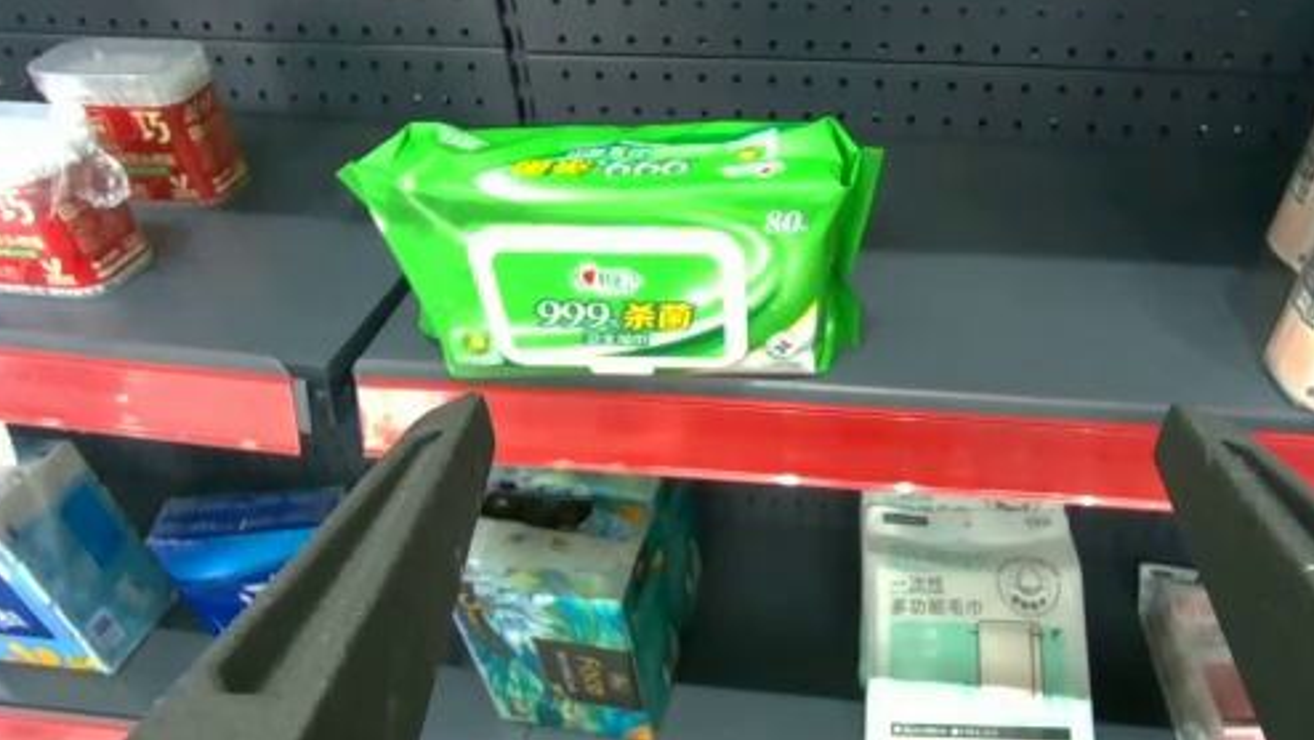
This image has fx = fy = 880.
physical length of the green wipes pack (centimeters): 20
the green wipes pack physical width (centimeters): 11
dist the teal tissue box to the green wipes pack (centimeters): 29
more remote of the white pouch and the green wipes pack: white pouch
